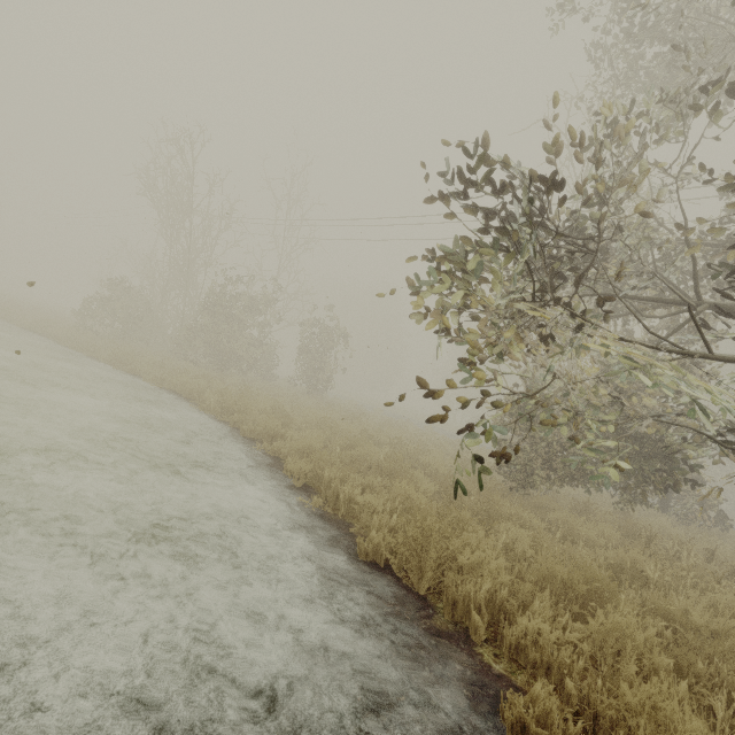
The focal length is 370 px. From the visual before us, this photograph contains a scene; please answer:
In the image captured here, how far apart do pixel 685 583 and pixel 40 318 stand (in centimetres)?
2353

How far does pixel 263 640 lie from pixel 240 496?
2748mm

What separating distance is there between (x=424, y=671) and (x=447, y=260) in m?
3.76

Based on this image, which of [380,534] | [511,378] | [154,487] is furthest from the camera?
[511,378]

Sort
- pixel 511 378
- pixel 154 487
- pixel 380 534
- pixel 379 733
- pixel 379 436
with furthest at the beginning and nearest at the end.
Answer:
1. pixel 511 378
2. pixel 379 436
3. pixel 154 487
4. pixel 380 534
5. pixel 379 733

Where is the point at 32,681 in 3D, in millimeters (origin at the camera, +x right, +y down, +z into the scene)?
(-1971, 1850, 2164)

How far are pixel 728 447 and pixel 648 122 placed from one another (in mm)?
4327

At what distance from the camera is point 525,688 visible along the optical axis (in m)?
2.96

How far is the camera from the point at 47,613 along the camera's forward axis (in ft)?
8.70

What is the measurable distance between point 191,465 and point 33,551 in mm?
2953

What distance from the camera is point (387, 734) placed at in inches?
92.4

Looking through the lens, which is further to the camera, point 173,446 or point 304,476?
point 173,446

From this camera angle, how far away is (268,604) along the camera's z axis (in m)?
3.30

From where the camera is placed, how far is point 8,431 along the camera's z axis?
5914 mm

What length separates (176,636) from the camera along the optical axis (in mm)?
2707

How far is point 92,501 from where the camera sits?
4363 millimetres

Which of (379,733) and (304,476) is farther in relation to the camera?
(304,476)

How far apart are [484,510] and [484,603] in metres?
2.87

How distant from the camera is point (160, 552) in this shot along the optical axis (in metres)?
3.67

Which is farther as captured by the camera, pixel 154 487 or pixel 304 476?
pixel 304 476

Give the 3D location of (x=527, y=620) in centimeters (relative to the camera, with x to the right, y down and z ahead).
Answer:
(144, 228, 330)

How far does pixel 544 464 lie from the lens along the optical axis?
918 centimetres

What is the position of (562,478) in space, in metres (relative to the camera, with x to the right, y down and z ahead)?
(4.62, 2.63, 8.73)
